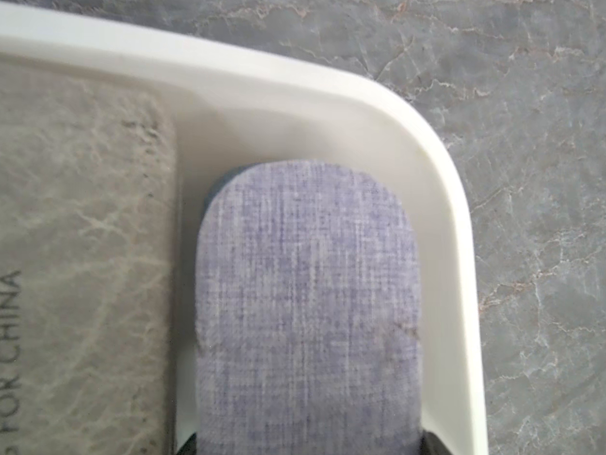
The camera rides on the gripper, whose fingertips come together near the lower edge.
### how far left or right do the fingers have to go to be in line with the grey-beige flat case near (x=2, y=268)
6.8 cm left

### For alignment with the grey-beige flat case near (x=2, y=268), how much vertical motion in the tool frame does the gripper need?
5.4 cm up

### Where does the lilac case near (x=307, y=317) lie vertically with respect to the gripper's line of approach, according to the wrist camera?
4.1 cm up

